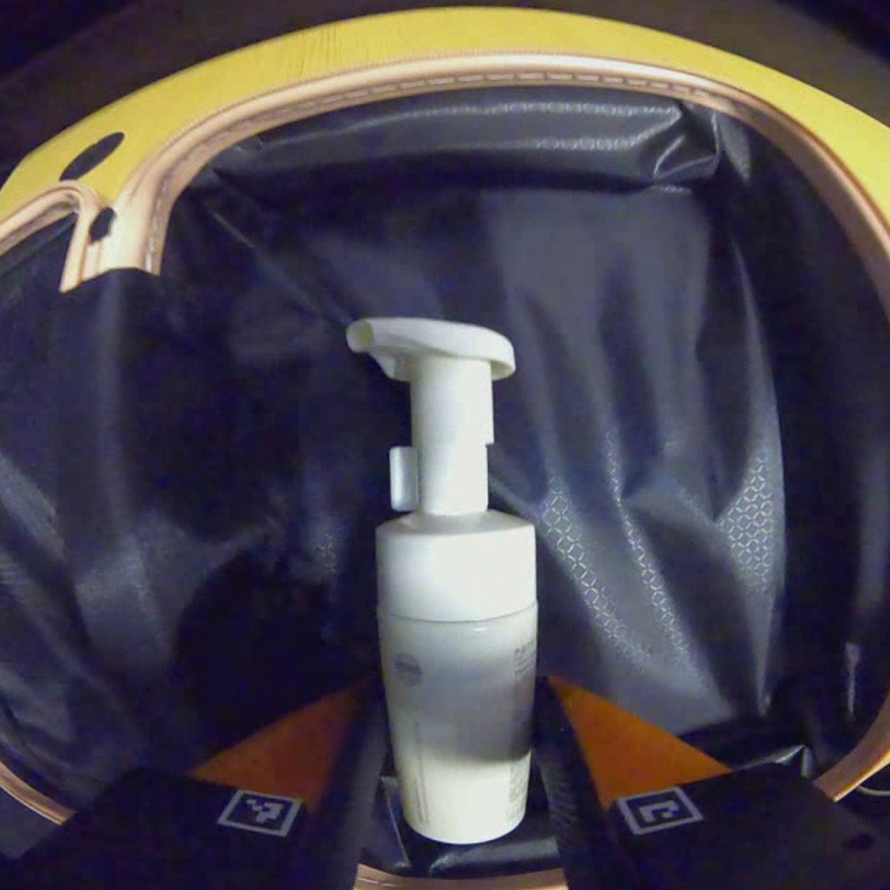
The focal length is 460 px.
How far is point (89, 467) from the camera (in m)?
0.082
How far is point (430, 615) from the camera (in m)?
0.102
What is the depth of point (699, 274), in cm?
14.4
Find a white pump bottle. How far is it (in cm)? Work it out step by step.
Location: (454, 551)
Edge pixels: (380, 585), (533, 568)
Size in pixels = sqrt((533 - 380)**2 + (585 - 568)**2) = 154 px
Physical size ~ 3.6 cm
Depth = focal length * physical size / size in pixels = 460 * 3.6 / 154 = 10.8 cm
